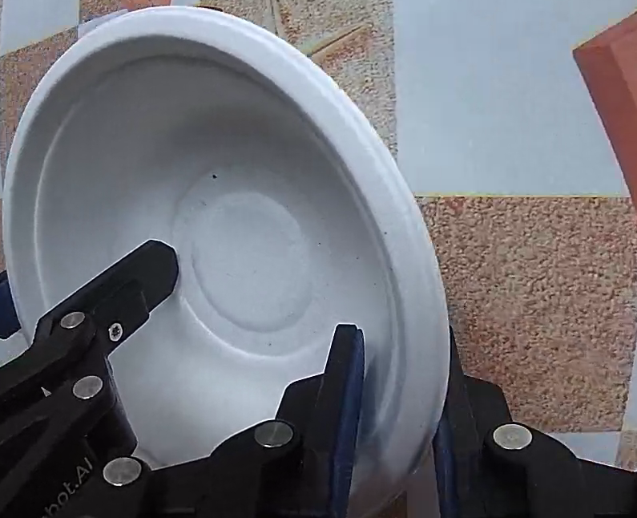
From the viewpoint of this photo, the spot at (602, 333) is 4.1 in away.
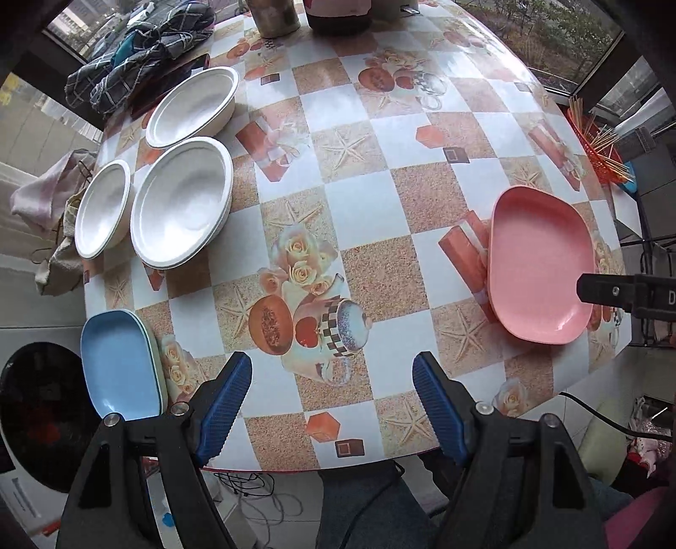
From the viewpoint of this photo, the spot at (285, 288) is 8.4 in away.
